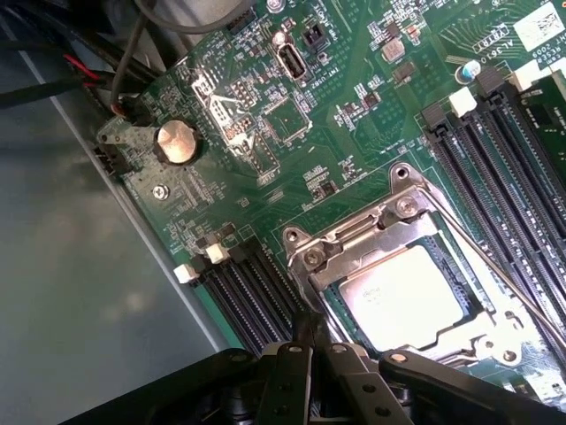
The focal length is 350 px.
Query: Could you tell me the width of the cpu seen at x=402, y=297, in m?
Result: 0.043
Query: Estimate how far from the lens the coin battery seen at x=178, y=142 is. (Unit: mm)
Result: 164
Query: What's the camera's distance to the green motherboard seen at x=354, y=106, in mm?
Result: 147
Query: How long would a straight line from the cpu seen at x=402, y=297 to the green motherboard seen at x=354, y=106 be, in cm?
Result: 8.5
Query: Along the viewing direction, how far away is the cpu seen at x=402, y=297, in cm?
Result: 15.2
